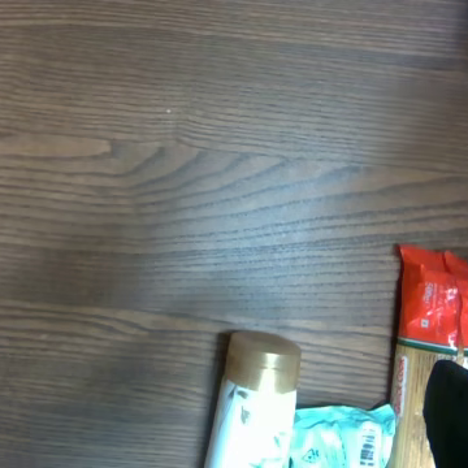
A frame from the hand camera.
- In the left-right direction, how far is the mint-green packet at 342,434 from the fingers?
- 9.8 cm right.
- How big a vertical shift, in the tool frame, aims the gripper at the mint-green packet at 342,434?
- 17.2 cm down.
- Estimate depth: the mint-green packet at 342,434.
- 28.1 cm.
